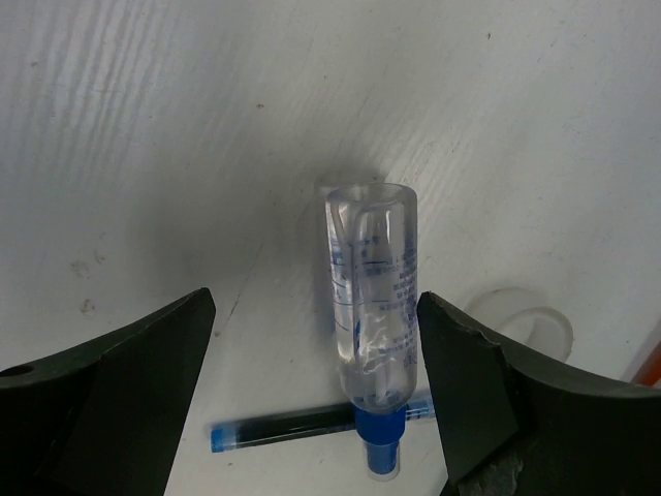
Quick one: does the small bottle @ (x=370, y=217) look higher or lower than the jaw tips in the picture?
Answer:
In the picture, the small bottle @ (x=370, y=217) appears higher than the jaw tips.
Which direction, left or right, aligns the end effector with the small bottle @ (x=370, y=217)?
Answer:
For the small bottle @ (x=370, y=217), it's right.
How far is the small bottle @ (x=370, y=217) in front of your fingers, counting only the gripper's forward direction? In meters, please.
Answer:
About 0.006m along the axis.
